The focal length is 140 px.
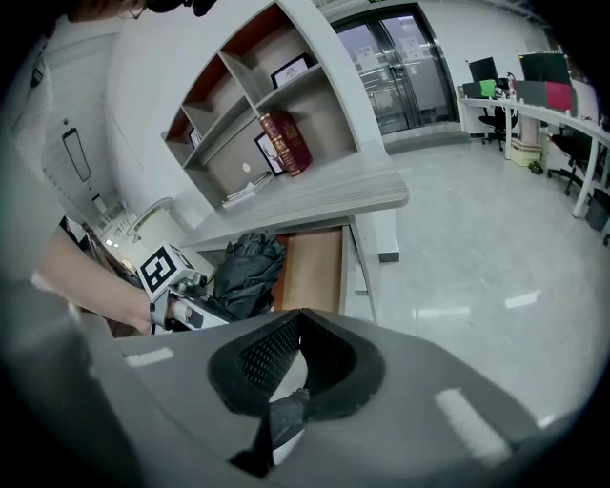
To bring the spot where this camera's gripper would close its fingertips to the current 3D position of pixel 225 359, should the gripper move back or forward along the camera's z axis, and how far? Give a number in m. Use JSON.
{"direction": "back", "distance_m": 0.064}

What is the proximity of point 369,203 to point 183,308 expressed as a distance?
275mm

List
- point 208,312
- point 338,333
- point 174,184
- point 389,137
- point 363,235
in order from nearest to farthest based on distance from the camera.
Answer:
point 338,333
point 208,312
point 363,235
point 174,184
point 389,137

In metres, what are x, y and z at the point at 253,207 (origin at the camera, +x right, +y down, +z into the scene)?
(-0.155, -0.103, 0.437)

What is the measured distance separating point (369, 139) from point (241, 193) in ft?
1.942

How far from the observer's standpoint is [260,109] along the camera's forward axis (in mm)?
389

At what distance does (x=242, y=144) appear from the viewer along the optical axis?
61.7 centimetres

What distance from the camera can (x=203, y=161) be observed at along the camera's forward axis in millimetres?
742

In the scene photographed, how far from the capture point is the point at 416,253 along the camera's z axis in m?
0.812

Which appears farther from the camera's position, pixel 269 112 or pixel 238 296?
pixel 269 112

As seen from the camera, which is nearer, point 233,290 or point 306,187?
point 233,290

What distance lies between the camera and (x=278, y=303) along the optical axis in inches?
13.99

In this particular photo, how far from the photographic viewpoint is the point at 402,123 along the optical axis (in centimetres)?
200.7

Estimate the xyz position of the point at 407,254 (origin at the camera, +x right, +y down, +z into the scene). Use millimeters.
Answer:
(714, 104, 843)

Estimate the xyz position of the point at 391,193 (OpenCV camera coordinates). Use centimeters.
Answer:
(12.0, -6.3, 17.0)

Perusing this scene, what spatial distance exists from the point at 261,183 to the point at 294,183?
27.9cm

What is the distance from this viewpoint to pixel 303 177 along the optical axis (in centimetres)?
42.1

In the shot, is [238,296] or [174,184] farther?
[174,184]

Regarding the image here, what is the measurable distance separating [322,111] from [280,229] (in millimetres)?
481

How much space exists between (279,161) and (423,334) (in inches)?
42.59

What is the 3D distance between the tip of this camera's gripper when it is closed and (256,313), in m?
0.119

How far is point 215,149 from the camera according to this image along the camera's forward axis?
26.06 inches

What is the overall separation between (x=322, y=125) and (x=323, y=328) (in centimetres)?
63.2

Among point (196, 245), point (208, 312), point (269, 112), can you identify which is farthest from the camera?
point (196, 245)

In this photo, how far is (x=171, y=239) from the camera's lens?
908 millimetres

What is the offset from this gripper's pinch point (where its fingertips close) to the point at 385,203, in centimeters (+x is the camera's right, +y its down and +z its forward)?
(11.2, -9.9, 5.6)

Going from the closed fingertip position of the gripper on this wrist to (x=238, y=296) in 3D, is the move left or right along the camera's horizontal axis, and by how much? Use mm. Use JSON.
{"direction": "left", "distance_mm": 75}
